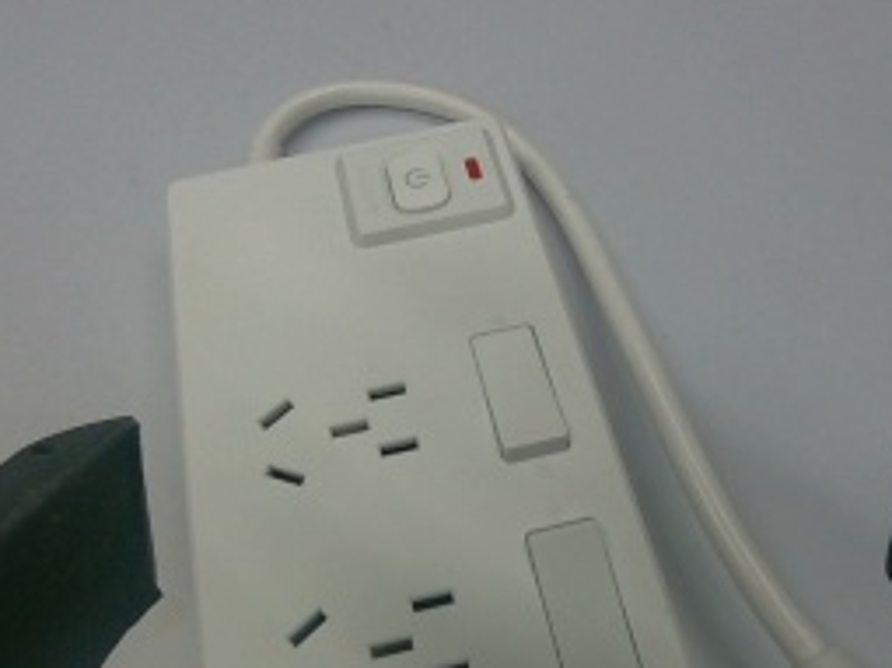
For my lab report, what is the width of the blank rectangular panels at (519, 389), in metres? Looks like 0.014 m.
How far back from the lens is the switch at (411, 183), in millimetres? It's 179 mm away.
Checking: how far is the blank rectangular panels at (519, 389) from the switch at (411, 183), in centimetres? Roughly 5.8 cm.
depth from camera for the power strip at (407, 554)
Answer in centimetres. I'd say 14.4 cm.
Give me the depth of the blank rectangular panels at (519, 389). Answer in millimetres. I'd say 157 mm.
